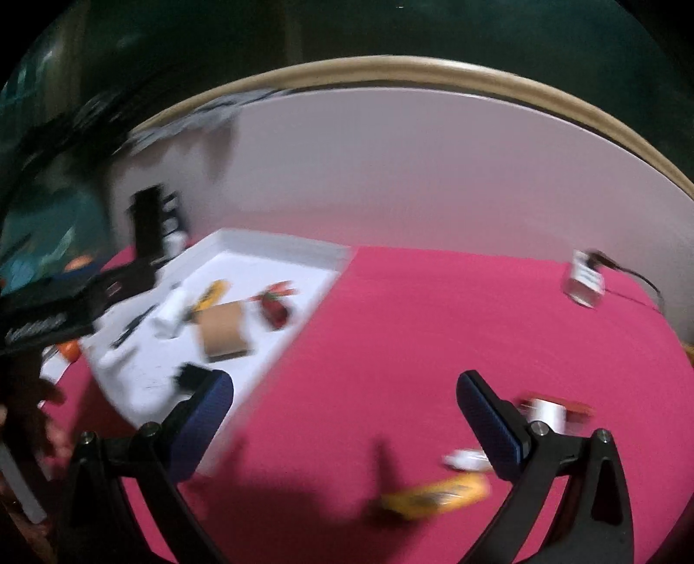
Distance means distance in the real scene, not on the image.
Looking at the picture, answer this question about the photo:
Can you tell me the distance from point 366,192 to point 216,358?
0.983ft

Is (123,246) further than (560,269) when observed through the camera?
Yes

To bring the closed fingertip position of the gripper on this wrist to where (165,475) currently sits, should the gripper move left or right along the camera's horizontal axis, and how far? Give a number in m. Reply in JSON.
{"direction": "left", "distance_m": 0.047}

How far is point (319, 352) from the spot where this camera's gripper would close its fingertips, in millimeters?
135

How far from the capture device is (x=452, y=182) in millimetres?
338

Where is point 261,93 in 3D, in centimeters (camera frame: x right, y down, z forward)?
(-13.0, -31.5, 31.8)

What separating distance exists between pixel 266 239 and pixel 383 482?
35.3cm

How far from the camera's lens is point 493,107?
0.258 m

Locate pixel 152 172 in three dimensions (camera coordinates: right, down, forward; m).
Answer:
(-0.386, -0.244, 0.395)

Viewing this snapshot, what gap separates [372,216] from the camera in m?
0.393

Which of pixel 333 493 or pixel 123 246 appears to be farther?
pixel 123 246

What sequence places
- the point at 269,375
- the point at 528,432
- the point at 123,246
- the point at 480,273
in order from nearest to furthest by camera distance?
the point at 528,432 → the point at 269,375 → the point at 480,273 → the point at 123,246

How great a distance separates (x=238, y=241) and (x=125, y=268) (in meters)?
0.319

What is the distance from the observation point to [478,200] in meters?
0.343

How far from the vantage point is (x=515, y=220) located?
1.132 ft

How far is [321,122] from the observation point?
0.321 metres

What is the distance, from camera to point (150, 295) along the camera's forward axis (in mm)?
315

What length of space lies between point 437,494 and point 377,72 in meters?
0.480

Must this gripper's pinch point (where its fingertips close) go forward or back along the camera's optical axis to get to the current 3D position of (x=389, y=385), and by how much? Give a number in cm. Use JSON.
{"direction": "forward", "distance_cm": 9.4}

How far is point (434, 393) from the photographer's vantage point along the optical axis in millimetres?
212

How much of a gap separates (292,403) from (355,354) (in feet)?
0.255

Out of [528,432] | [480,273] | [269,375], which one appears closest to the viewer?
[528,432]

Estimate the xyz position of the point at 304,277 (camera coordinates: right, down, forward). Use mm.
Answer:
(-55, -23, 363)

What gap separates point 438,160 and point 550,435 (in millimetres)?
361

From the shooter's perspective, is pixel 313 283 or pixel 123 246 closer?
pixel 313 283

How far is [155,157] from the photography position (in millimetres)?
374

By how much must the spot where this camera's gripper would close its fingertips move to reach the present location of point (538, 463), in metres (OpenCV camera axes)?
(0.052, 0.010, -0.082)
